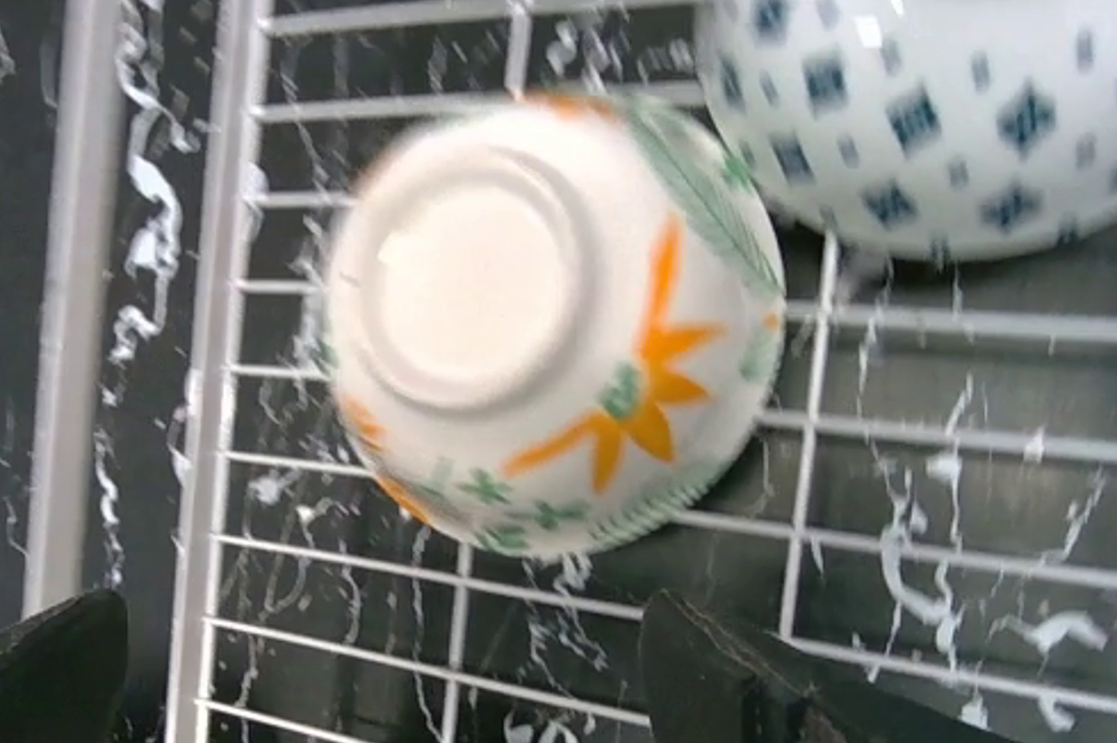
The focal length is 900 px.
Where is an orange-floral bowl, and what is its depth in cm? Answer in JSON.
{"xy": [555, 279], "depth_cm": 18.0}
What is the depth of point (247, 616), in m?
0.333
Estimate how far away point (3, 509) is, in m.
0.385
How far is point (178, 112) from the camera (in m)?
0.342
